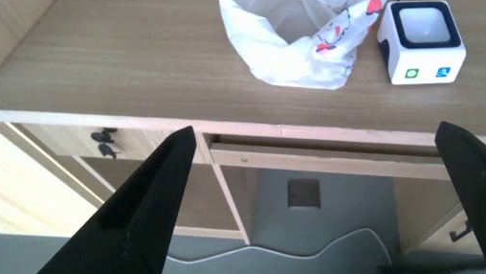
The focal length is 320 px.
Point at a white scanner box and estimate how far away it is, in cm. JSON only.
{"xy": [422, 47], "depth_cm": 41.6}
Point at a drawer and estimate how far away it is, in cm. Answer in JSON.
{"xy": [69, 141], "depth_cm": 51.0}
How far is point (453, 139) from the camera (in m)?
0.12
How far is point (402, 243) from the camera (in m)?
0.99
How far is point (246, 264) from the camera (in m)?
1.00
